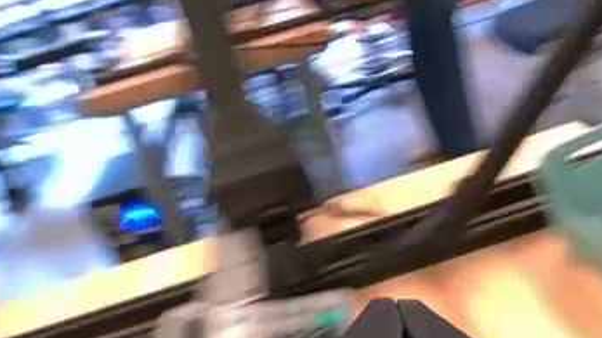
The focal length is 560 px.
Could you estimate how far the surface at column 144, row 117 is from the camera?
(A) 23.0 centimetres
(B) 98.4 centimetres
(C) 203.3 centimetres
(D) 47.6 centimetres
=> (C) 203.3 centimetres
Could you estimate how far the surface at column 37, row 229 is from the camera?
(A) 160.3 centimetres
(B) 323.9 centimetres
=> (B) 323.9 centimetres
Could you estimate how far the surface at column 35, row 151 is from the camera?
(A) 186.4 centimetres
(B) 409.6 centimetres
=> (B) 409.6 centimetres
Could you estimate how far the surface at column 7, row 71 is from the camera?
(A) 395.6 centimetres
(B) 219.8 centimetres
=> (A) 395.6 centimetres
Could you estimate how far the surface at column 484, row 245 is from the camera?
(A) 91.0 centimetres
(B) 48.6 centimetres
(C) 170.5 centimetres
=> (B) 48.6 centimetres
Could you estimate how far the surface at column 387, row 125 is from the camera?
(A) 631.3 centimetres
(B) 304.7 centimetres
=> (B) 304.7 centimetres
